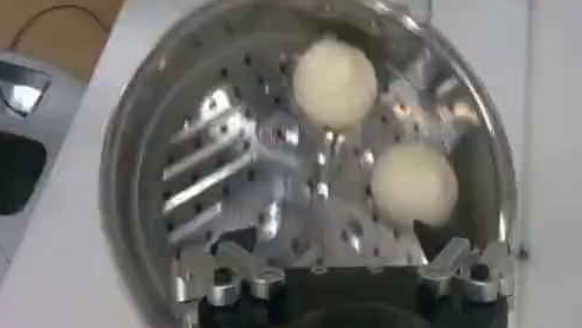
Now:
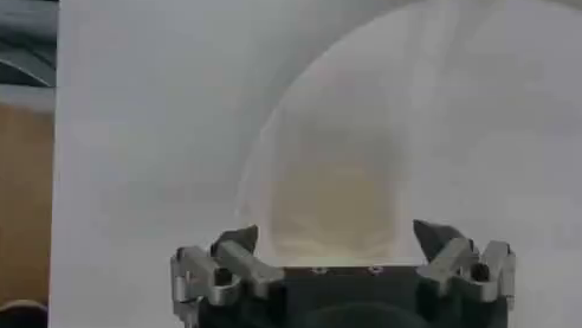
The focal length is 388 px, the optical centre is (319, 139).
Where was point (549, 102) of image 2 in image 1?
out of view
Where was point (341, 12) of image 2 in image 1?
out of view
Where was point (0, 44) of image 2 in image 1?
out of view
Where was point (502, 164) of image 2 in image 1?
out of view
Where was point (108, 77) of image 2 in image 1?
out of view
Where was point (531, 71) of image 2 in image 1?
out of view
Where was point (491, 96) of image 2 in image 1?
out of view
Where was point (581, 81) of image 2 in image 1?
out of view
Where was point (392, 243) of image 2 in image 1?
out of view
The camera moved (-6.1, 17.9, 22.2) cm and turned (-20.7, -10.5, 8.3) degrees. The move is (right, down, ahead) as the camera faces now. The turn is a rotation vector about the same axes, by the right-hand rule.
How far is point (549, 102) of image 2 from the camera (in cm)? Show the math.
Same point in image 1: out of view, so can't triangulate
Depth by eye ~ 25.2 cm
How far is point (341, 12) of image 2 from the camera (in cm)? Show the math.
Same point in image 1: out of view, so can't triangulate
Depth by eye ~ 25.5 cm
